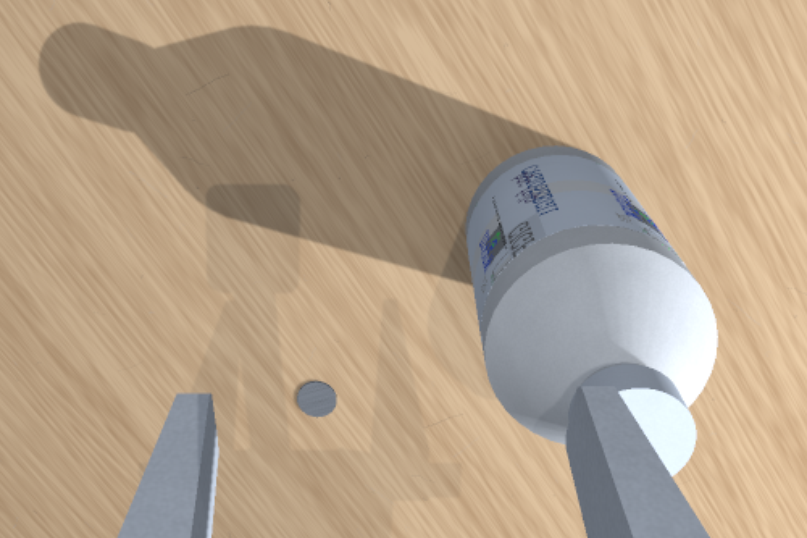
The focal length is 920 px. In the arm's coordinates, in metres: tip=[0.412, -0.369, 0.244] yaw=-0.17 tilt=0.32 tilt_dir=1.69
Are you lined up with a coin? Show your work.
Coin: at (317, 398)
Spot straight below the gripper: (407, 92)
Offset right in the picture ≈ -0.040 m
Offset up in the picture ≈ -0.141 m
Picture right, in the arm's axes = (cos(yaw), sin(yaw)) = (cos(-0.17), sin(-0.17)) = (0.986, -0.169)
Picture up, in the arm's axes = (-sin(yaw), cos(yaw)) = (0.169, 0.986)
Move = offset right × picture right + offset up × picture up = -0.040 × (0.986, -0.169) + (-0.141) × (0.169, 0.986) = (-0.063, -0.132) m
New position = tip + move = (0.412, -0.369) + (-0.063, -0.132) = (0.349, -0.501) m
Distance to move = √((-0.063)² + (-0.132)²) = 0.146 m
Lined up (within 0.02 m)? 0.146 ≥ 0.02, so no
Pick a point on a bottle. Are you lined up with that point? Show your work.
Bottle: at (585, 299)
Spot straight below the gripper: (407, 92)
Offset right in the picture ≈ 0.051 m
Offset up in the picture ≈ -0.033 m
Picture right, in the arm's axes = (cos(yaw), sin(yaw)) = (cos(-0.17), sin(-0.17)) = (0.986, -0.169)
Picture up, in the arm's axes = (-sin(yaw), cos(yaw)) = (0.169, 0.986)
Move = offset right × picture right + offset up × picture up = 0.051 × (0.986, -0.169) + (-0.033) × (0.169, 0.986) = (0.045, -0.041) m
New position = tip + move = (0.412, -0.369) + (0.045, -0.041) = (0.457, -0.410) m
Distance to move = √(0.045² + (-0.041)²) = 0.061 m
Lined up (within 0.02 m)? 0.061 ≥ 0.02, so no
